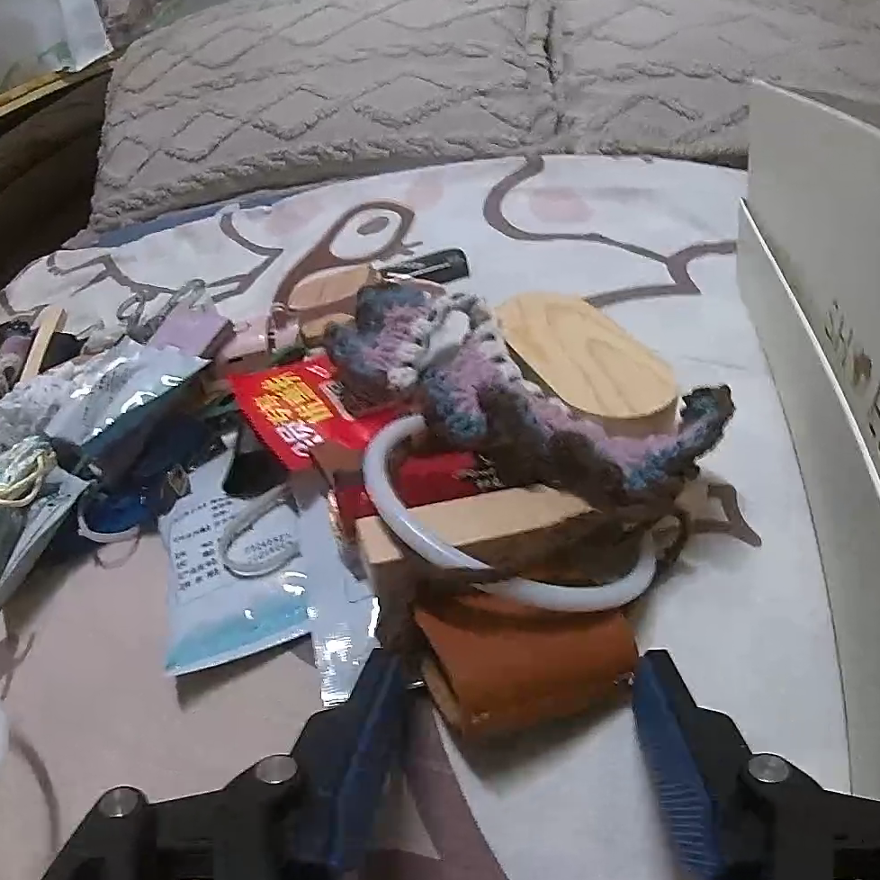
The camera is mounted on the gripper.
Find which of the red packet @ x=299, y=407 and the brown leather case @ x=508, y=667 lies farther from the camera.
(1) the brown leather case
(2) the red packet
2
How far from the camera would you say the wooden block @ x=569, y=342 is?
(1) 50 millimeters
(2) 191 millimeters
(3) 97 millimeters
2
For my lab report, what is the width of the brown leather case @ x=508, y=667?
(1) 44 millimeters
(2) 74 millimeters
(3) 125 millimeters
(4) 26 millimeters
4
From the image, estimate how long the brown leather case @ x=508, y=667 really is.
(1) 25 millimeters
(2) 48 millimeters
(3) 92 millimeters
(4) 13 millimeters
2
